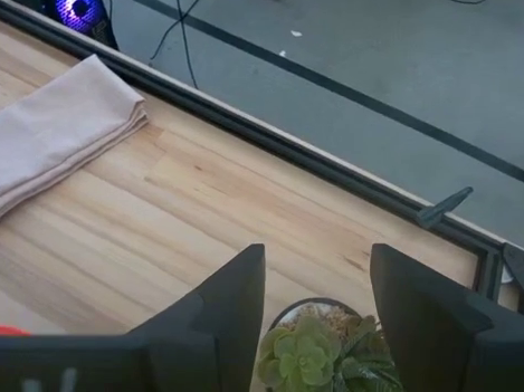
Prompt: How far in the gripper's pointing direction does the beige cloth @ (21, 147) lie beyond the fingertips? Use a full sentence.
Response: Measured along the approach axis, the fingertips are short of the beige cloth by 29.3 centimeters.

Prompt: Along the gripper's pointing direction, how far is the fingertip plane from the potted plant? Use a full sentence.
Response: In the gripper's forward direction, the gap from the tips to the potted plant measures 12.5 centimeters.

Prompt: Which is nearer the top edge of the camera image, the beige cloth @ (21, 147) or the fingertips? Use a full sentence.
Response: The beige cloth @ (21, 147) is closer to the top edge than the fingertips.

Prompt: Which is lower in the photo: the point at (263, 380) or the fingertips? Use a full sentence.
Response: The point at (263, 380) is lower in the photo.

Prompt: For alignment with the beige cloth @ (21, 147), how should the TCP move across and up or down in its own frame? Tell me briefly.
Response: Move 30.8 centimeters to the left and 3.7 centimeters down.

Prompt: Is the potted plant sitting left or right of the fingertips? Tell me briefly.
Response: The potted plant is positioned to the gripper's right.

